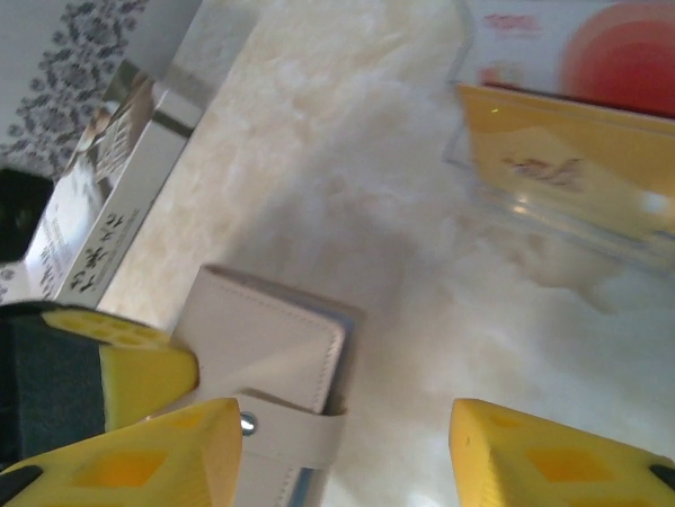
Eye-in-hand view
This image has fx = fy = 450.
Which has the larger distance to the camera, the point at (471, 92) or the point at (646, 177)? The point at (471, 92).
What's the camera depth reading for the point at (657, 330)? 15.4 cm.
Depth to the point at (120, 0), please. 52.9 cm.
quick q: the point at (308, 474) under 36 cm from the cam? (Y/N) Y.
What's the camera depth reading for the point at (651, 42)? 12.2 cm.
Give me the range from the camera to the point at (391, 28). 29.1 cm.
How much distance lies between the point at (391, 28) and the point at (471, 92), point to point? 14.9 cm.
